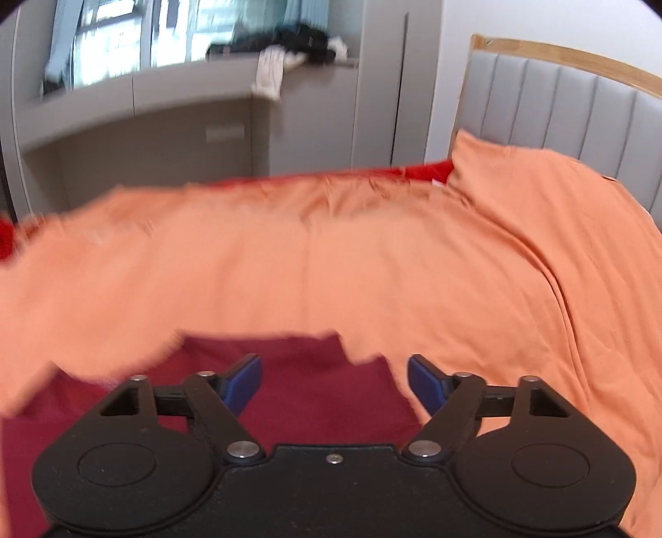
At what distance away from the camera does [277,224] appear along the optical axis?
1.647 ft

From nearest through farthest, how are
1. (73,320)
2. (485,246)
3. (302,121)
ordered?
1. (73,320)
2. (485,246)
3. (302,121)

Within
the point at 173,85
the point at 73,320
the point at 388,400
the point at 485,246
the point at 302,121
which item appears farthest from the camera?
the point at 302,121

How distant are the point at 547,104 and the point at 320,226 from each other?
1.034 metres

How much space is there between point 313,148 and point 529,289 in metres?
1.453

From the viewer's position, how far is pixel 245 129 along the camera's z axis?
70.01 inches

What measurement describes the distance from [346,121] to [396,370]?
1567 mm

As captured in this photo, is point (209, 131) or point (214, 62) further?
point (209, 131)

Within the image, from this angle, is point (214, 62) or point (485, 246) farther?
point (214, 62)

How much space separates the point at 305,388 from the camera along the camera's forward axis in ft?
0.807

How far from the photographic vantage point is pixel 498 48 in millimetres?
912

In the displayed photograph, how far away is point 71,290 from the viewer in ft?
1.016

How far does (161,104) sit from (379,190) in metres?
1.067

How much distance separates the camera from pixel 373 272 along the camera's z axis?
0.396 metres

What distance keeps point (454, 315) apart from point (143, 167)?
79.21 inches

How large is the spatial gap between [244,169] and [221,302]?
1842 mm

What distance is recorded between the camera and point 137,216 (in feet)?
2.480

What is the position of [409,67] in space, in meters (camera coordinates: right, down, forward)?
(0.431, -1.241, 1.415)

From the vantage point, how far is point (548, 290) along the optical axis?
1.101 ft

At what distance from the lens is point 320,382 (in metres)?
0.251

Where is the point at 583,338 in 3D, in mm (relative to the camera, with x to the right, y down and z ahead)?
(312, 68, 291)

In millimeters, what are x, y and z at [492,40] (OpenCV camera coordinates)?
(715, -1104, 933)

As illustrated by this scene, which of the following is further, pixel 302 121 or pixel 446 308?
pixel 302 121
